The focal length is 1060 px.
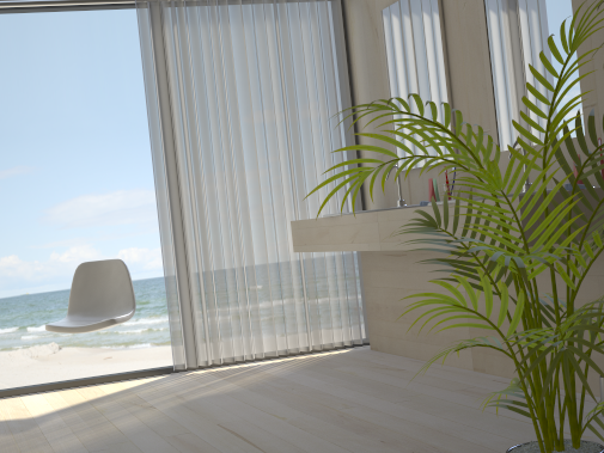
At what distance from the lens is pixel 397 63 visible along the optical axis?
5577 millimetres

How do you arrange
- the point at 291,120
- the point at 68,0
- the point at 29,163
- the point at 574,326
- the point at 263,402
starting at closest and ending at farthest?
the point at 574,326
the point at 263,402
the point at 68,0
the point at 291,120
the point at 29,163

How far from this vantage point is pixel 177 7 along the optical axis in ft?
19.1

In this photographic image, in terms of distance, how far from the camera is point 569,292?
235 cm

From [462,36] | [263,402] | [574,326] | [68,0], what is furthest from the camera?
[68,0]

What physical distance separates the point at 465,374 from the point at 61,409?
1888 mm

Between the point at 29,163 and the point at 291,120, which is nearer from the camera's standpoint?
the point at 291,120

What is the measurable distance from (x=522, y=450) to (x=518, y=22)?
2555 millimetres

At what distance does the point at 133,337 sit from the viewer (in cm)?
1585

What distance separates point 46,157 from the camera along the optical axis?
15.6 metres

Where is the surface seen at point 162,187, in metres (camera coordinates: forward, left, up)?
(5.73, 0.76, 0.21)

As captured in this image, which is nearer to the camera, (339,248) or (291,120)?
(339,248)

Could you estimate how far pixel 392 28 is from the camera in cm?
559

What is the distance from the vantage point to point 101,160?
51.9 feet

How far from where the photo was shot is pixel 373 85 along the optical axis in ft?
19.5

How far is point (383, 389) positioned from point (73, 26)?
40.4 ft

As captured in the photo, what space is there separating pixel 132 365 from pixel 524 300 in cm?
1393

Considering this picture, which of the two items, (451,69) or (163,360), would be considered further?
(163,360)

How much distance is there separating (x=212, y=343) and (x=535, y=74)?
12.9 ft

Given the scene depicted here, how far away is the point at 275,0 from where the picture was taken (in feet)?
19.8

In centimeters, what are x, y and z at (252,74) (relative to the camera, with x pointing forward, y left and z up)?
(593, 28, 85)

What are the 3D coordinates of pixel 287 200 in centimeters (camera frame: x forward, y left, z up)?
(599, 8, 15)

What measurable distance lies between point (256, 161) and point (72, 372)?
1059cm
